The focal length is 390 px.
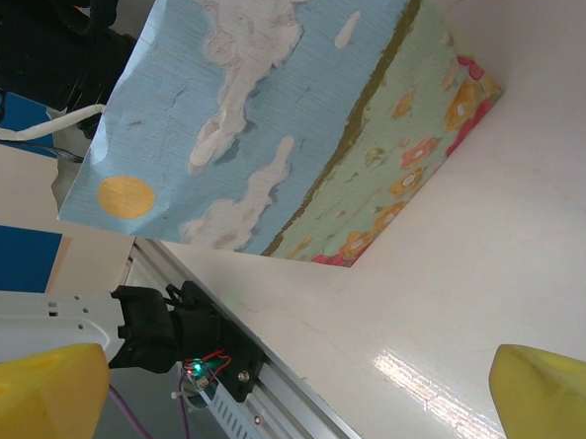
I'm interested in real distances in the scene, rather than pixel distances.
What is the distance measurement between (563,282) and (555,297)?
0.012m

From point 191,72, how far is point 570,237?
27.1 cm

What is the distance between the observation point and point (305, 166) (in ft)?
0.831

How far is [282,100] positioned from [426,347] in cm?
24.1

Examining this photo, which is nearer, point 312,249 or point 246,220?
point 246,220

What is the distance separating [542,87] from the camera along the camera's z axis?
0.302 m

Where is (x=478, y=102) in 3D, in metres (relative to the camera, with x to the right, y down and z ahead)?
(0.147, -0.093, 0.307)

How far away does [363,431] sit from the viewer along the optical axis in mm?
352

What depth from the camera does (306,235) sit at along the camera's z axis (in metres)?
0.317

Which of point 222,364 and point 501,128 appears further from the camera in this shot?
point 222,364

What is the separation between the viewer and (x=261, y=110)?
0.209 meters

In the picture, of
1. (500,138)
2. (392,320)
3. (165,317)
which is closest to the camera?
(500,138)

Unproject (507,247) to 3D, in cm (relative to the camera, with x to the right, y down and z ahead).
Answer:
(16.6, 2.1, 29.8)

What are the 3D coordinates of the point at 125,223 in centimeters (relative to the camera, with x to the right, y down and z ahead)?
(-9.9, 0.2, 22.9)

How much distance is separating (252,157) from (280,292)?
0.260 meters

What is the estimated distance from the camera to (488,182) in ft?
1.038

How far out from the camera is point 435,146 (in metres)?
0.317

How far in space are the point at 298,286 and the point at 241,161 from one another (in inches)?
9.54

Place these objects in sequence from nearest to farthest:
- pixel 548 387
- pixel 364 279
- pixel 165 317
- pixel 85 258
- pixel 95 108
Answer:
pixel 548 387
pixel 95 108
pixel 364 279
pixel 165 317
pixel 85 258

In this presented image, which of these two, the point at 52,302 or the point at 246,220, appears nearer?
the point at 246,220

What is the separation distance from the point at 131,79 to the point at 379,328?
0.292 m

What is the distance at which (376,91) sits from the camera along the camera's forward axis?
23.7cm

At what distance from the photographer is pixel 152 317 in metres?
0.427
